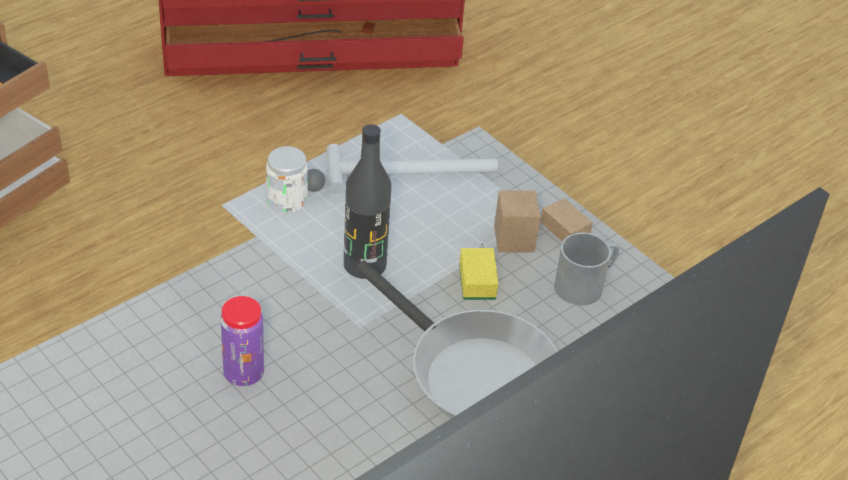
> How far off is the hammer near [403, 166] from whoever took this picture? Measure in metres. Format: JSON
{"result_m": 2.6}
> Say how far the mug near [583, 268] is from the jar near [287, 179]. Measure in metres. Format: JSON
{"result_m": 0.5}
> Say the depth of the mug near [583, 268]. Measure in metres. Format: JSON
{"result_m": 2.3}
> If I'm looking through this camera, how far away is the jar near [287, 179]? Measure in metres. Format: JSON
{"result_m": 2.5}
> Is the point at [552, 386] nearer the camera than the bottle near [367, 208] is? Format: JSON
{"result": true}
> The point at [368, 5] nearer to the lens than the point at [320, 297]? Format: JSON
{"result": false}
